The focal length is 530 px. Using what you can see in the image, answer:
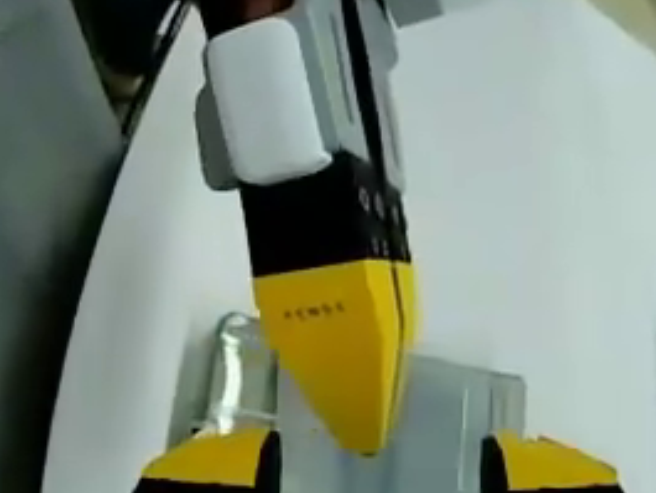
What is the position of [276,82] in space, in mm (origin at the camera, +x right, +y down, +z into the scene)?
(-10, -31, 98)

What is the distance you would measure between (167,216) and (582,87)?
0.55 m

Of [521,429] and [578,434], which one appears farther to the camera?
[578,434]

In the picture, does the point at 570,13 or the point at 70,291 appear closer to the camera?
the point at 70,291

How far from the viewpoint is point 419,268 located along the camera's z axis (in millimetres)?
403

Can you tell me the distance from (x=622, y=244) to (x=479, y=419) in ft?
1.05

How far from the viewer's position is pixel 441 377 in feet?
1.13

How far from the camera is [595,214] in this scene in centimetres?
52.7

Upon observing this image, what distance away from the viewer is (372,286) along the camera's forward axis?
0.11 metres

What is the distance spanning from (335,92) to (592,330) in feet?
1.51

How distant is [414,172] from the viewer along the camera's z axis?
17.00 inches

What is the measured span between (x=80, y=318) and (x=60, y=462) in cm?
8.7

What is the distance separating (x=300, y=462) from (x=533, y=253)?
28.8 centimetres

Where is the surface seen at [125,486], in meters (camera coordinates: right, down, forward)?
(-0.121, 0.142, 0.269)

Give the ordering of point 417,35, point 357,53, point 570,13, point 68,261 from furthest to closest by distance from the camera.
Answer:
point 570,13 → point 417,35 → point 68,261 → point 357,53

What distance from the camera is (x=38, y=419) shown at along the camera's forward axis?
11.04 inches

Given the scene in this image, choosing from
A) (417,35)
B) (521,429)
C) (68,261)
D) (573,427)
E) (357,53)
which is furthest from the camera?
(417,35)

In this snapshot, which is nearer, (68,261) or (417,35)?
(68,261)

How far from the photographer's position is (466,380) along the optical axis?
0.35m

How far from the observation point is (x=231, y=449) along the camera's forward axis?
0.10 metres

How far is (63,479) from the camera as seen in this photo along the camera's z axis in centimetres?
25.4

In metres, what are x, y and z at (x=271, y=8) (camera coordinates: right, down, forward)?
(-0.013, -0.049, 0.100)

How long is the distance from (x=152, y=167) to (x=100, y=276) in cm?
8.3
